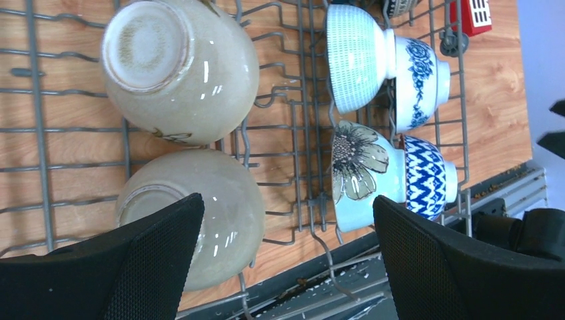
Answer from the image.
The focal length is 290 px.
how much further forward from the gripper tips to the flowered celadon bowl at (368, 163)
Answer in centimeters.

8.5 centimetres.

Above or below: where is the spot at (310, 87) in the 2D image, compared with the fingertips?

Above.

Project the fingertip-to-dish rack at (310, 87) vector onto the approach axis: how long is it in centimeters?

21.0 centimetres.

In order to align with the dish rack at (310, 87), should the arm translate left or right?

Right.

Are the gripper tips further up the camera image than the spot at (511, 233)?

Yes.

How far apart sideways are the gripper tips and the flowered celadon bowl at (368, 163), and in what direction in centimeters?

Right 7.1 centimetres.

